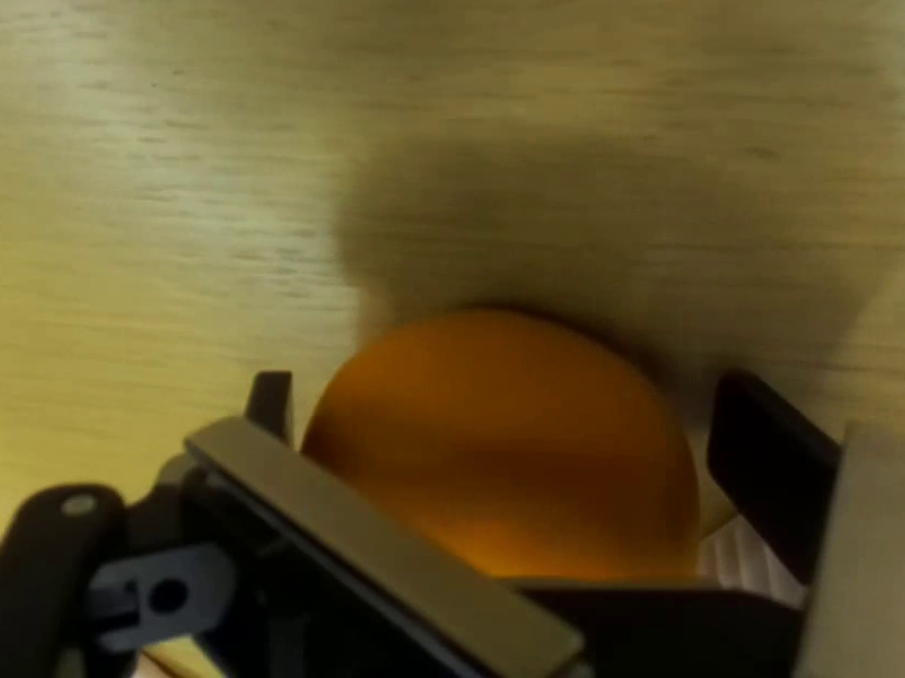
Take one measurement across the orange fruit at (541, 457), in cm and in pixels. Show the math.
Real span ≈ 6.6 cm
Edge pixels: (363, 350), (696, 551)
Span in the image = √((696 - 363)² + (551 - 350)²) = 389 px
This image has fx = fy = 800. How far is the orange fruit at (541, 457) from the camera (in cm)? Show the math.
Distance from the camera = focal length × real span / span in the image = 800 × 6.6 / 389 = 13.6 cm
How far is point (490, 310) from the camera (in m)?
0.156
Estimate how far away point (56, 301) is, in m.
0.194
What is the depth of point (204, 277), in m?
0.179
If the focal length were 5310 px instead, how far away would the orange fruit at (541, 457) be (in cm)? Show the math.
Distance from the camera = focal length × real span / span in the image = 5310 × 6.6 / 389 = 90.1 cm
